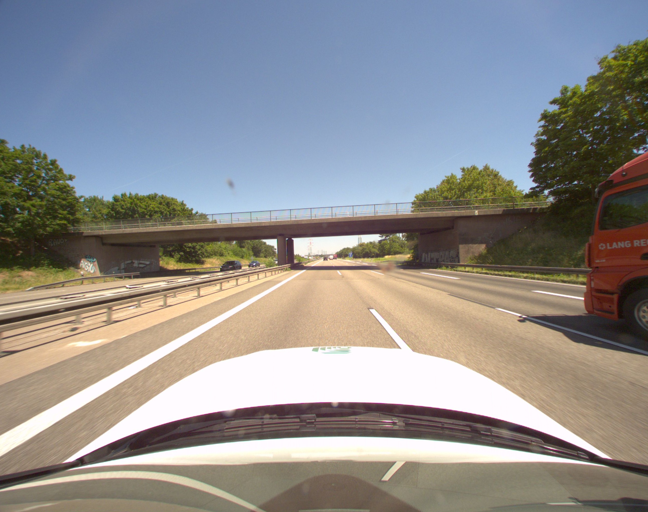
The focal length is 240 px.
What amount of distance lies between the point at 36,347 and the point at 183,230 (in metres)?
30.4

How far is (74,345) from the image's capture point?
434 centimetres

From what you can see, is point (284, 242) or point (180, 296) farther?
point (284, 242)

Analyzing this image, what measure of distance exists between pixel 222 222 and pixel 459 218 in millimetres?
28223

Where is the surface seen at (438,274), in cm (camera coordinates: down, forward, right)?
(164, 2012, 912)

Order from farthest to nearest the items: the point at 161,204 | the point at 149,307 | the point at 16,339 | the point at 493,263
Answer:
the point at 161,204 > the point at 493,263 > the point at 149,307 > the point at 16,339

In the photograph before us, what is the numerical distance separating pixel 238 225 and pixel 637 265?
99.6ft

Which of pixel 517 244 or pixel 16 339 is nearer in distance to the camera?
pixel 16 339

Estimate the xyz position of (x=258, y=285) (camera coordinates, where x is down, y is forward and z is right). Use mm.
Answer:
(1712, 13640, -3950)

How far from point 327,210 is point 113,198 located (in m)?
43.9

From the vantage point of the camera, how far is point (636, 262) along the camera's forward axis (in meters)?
4.62

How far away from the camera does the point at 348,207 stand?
28.4m

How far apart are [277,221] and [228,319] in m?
24.0

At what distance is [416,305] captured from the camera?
24.7 feet

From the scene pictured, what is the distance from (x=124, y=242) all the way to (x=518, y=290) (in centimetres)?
4516

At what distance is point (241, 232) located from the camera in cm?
3168

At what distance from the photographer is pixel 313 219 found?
105 ft

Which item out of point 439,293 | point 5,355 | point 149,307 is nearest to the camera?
point 5,355

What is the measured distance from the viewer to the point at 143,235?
3291 cm

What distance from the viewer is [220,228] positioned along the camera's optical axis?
2994cm

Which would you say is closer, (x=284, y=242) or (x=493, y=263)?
(x=493, y=263)

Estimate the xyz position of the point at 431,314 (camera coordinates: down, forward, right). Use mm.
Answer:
(1550, 6337, 2703)

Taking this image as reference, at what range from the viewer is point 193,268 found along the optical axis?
52994 millimetres
